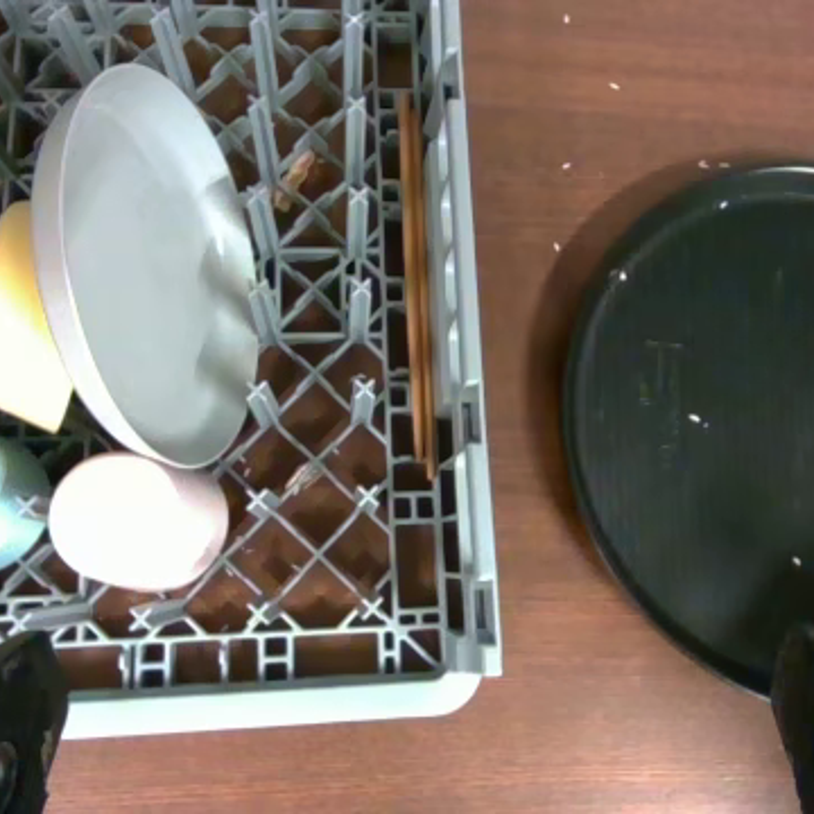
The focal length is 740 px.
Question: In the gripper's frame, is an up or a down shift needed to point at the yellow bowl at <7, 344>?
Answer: Down.

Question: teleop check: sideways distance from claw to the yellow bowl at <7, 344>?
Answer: Left by 19.1 centimeters.

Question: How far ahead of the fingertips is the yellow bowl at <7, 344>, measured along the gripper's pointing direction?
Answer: 24.2 centimeters.

